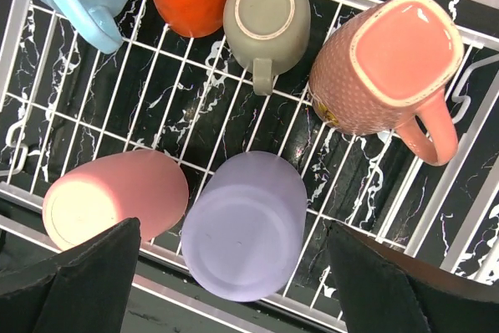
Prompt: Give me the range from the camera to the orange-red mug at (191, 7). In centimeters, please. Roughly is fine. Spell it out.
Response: Twenty-three centimetres

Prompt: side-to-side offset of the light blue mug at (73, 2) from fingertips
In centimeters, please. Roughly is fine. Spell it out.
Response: Eleven centimetres left

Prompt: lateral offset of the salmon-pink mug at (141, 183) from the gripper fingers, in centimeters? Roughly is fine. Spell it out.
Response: Six centimetres left

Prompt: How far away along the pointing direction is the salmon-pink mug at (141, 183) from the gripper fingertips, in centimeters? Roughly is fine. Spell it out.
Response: Six centimetres

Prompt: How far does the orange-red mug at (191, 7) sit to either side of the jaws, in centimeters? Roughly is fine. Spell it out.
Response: Three centimetres left

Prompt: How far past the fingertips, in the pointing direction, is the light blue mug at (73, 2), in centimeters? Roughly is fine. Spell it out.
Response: Fifteen centimetres

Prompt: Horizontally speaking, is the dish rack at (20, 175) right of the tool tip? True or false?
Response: False

